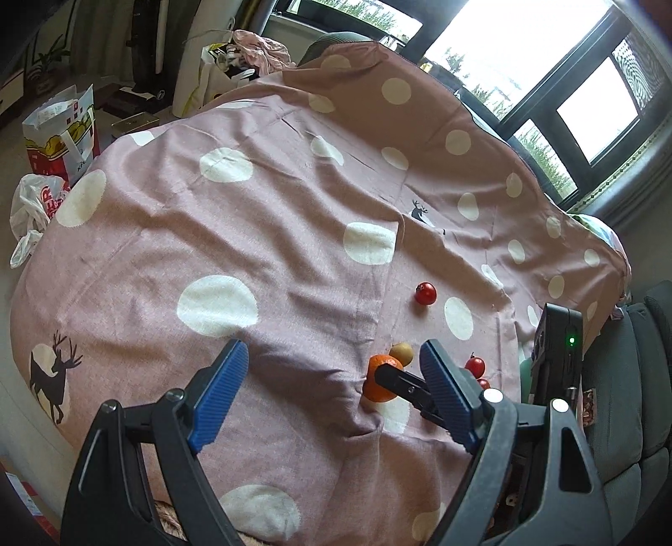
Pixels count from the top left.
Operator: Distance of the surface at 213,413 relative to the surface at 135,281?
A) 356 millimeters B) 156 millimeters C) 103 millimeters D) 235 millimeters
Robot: B
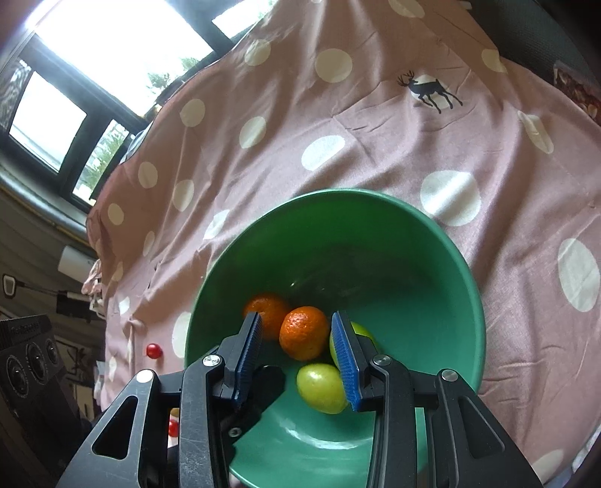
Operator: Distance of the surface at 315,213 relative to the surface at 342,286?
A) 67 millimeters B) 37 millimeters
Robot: A
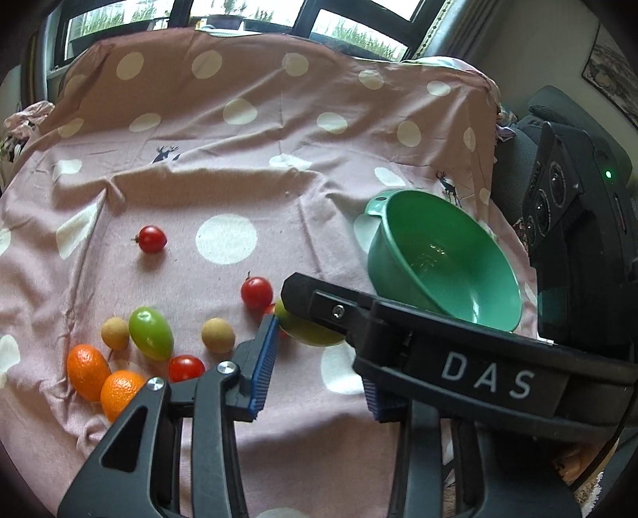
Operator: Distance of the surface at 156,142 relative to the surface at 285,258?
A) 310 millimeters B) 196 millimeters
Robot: A
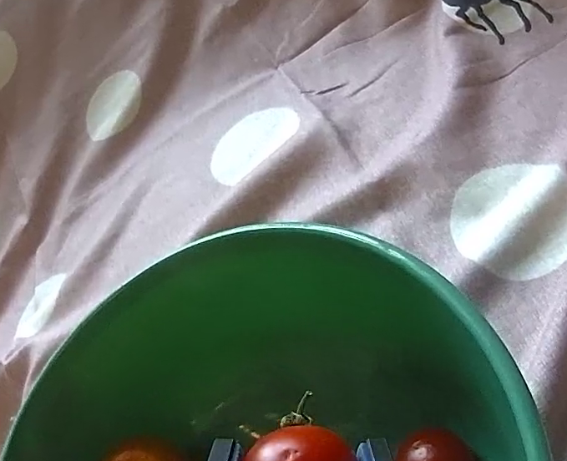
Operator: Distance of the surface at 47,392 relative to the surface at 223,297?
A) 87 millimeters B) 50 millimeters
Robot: A
